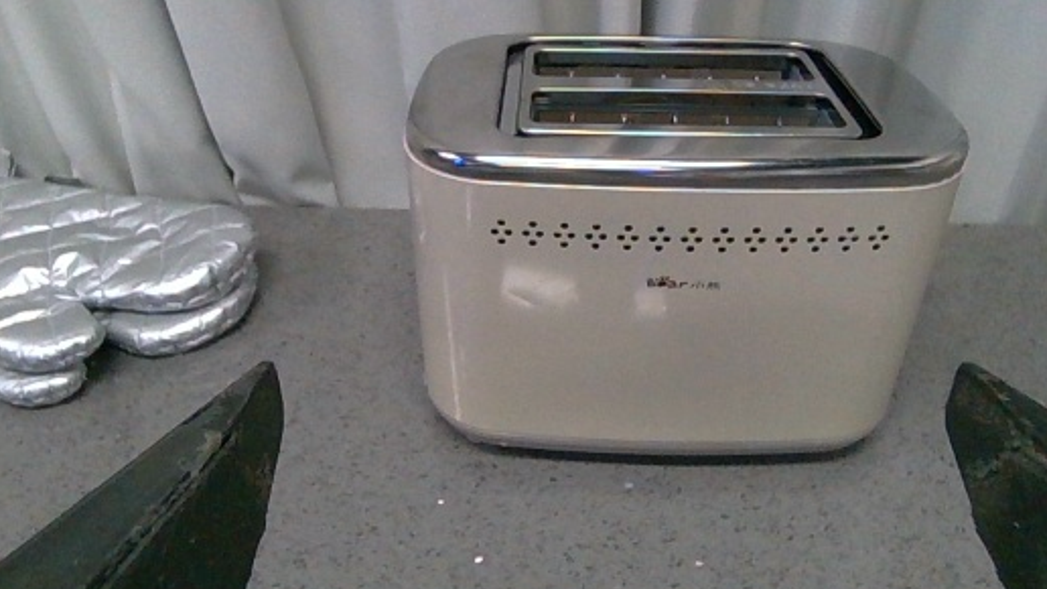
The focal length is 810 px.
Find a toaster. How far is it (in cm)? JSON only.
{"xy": [678, 234], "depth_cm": 34.4}
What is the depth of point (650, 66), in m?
0.438
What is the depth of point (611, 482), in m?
0.414
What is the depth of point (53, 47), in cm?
58.1
